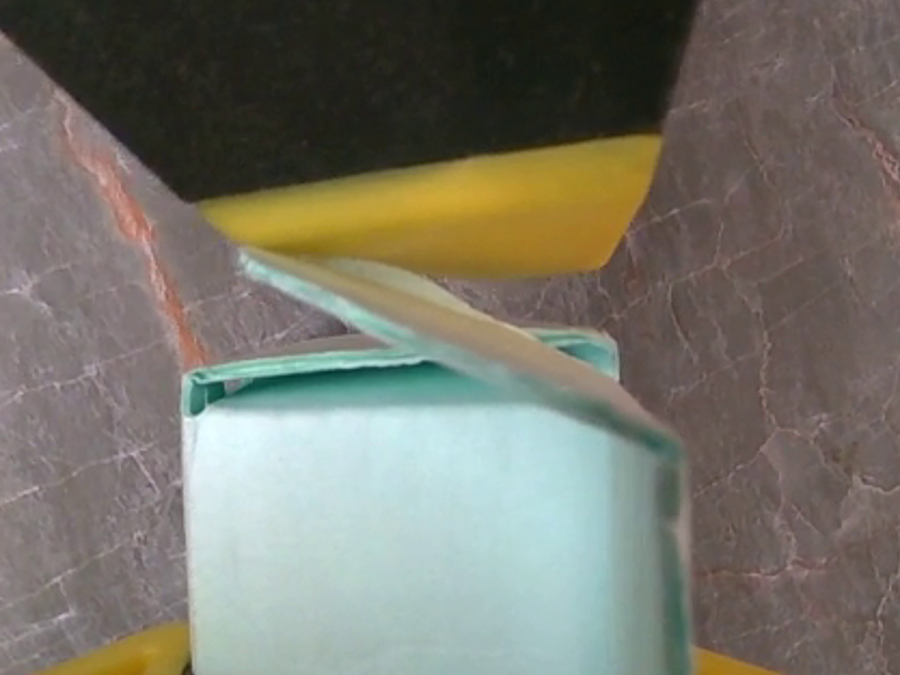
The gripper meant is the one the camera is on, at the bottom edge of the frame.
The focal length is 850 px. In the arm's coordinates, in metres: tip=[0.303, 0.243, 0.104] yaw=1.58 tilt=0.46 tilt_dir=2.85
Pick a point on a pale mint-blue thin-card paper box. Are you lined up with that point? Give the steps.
Pale mint-blue thin-card paper box: at (439, 505)
Where the gripper would land: (415, 670)
Offset right in the picture: about -0.002 m
Offset up in the picture: about 0.023 m
Picture right, in the arm's axes = (cos(yaw), sin(yaw)) = (cos(1.58), sin(1.58)) = (-0.009, 1.000)
Picture up, in the arm's axes = (-sin(yaw), cos(yaw)) = (-1.000, -0.009)
Move = offset right * picture right + offset up * picture up = -0.002 * (-0.009, 1.000) + 0.023 * (-1.000, -0.009) = (-0.023, -0.002) m
Target = tip + move = (0.303, 0.243) + (-0.023, -0.002) = (0.280, 0.241) m
Length of the move = sqrt((-0.023)^2 + (-0.002)^2) = 0.023 m
Lined up (within 0.02 m)? 0.023 >= 0.02, so no
